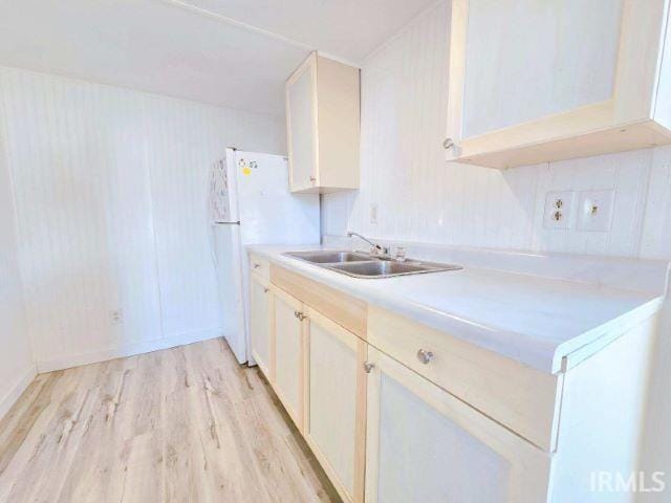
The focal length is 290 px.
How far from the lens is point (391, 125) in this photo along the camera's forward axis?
1.62 m

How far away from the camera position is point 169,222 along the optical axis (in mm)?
2443

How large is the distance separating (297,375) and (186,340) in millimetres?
1703

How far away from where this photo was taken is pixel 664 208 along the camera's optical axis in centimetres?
75

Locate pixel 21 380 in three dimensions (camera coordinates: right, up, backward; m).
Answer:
(-2.02, -0.83, -1.85)

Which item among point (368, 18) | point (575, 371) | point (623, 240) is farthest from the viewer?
point (368, 18)

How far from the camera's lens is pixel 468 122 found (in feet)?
2.87

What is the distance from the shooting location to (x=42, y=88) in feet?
6.43

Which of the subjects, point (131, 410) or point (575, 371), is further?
point (131, 410)

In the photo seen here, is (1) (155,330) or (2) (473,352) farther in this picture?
(1) (155,330)

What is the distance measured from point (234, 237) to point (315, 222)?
2.14ft

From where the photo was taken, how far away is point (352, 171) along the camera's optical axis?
189cm

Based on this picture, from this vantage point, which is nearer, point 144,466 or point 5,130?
point 144,466

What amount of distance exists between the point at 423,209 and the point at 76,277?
252cm

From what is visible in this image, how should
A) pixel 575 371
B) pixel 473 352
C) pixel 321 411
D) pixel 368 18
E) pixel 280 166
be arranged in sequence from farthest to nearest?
pixel 280 166 > pixel 368 18 > pixel 321 411 > pixel 473 352 > pixel 575 371

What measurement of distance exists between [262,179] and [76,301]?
168 cm

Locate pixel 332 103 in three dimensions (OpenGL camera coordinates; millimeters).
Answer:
(-16, 919, -1783)

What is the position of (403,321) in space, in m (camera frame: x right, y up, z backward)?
(0.17, -0.18, -0.73)

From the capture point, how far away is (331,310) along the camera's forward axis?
3.41 feet

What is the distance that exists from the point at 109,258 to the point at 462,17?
105 inches

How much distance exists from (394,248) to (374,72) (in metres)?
1.09

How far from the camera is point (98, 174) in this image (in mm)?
2162

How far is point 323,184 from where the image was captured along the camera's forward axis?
1800 mm
